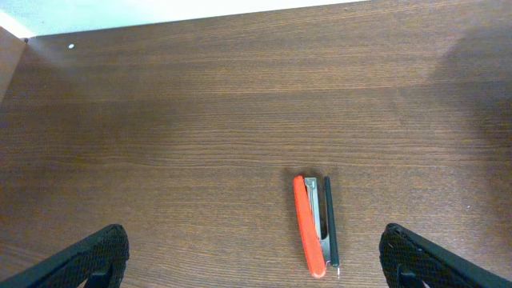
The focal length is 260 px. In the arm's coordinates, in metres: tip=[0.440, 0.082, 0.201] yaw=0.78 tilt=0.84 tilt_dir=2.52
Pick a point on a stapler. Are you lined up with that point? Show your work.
Stapler: pixel (314, 226)
Going straight down, the gripper lands at: (290, 241)
Offset right in the picture ~ 0.027 m
Offset up in the picture ~ 0.015 m
Picture right, in the arm's axes = (cos(yaw), sin(yaw)) = (cos(0.78), sin(0.78)) = (0.711, 0.703)
Picture up, in the arm's axes = (-sin(yaw), cos(yaw)) = (-0.703, 0.711)
Move = offset right * picture right + offset up * picture up = 0.027 * (0.711, 0.703) + 0.015 * (-0.703, 0.711) = (0.009, 0.030) m
Target = tip + move = (0.440, 0.082) + (0.009, 0.030) = (0.449, 0.112) m
Distance to move = sqrt(0.009**2 + 0.030**2) = 0.031 m
Lined up (within 0.02 m)? 0.031 >= 0.02, so no
